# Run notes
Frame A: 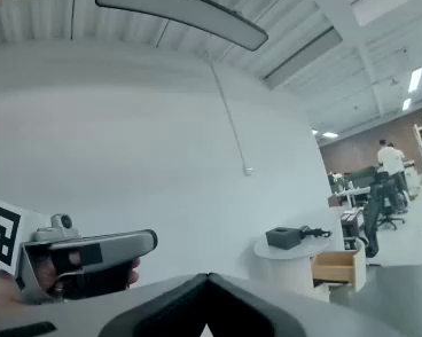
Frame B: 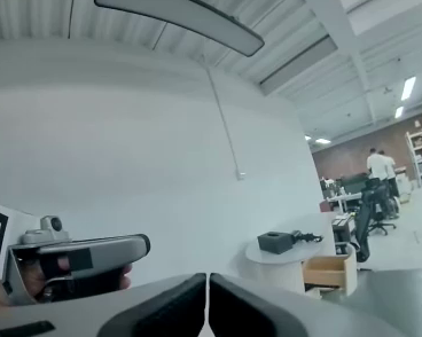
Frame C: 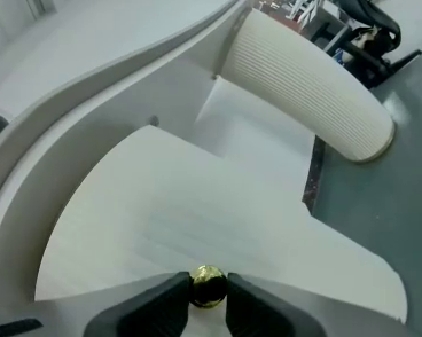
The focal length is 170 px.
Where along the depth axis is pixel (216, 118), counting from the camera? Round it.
Maybe 86 cm.

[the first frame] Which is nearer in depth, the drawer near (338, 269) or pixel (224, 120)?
Looks like the drawer near (338, 269).

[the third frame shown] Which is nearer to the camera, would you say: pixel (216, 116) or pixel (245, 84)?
Pixel (245, 84) is in front.

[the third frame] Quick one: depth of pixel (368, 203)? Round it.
Its depth is about 51 cm.

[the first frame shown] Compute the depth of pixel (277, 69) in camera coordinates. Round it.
Its depth is about 210 cm.

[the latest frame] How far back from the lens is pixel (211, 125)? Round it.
Roughly 84 cm from the viewpoint.

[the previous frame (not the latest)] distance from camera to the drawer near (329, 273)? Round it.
Roughly 74 cm from the viewpoint.

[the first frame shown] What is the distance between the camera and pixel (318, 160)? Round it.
254 cm, roughly.

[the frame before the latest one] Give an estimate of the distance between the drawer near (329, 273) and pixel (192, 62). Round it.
Around 202 cm, point to point.

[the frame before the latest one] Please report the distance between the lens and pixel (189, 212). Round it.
Approximately 109 cm.

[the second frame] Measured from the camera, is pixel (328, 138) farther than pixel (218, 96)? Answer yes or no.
yes

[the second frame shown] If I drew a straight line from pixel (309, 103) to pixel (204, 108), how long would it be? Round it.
That's roughly 277 cm.

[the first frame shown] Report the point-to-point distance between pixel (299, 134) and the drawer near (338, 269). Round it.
203 cm

